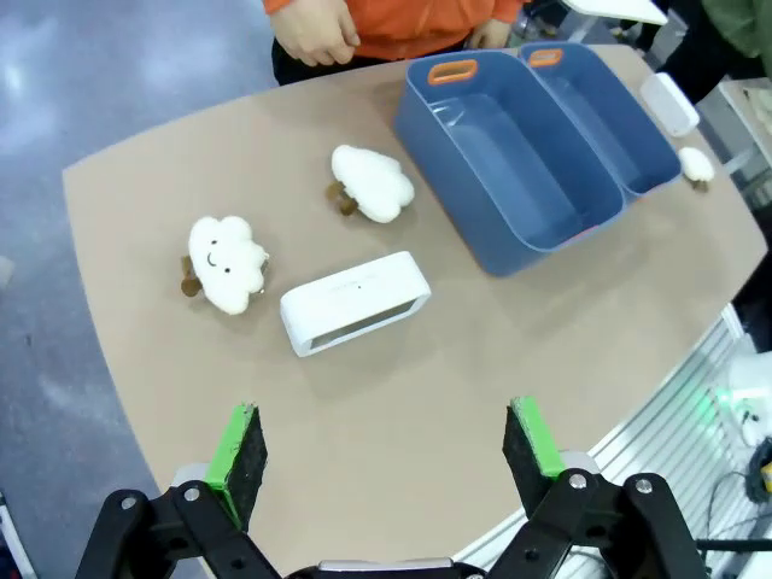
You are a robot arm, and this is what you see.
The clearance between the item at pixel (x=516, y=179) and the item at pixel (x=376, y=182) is 1.2 inches.
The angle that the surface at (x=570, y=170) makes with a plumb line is 4°.
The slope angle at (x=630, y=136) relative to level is 87°.
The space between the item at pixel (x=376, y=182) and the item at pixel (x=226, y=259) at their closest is 4.4 inches.
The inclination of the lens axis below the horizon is 66°.
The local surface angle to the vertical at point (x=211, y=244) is 84°.
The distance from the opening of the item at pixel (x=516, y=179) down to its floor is 3.4 inches.
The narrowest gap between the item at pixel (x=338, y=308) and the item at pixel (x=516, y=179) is 3.8 inches.
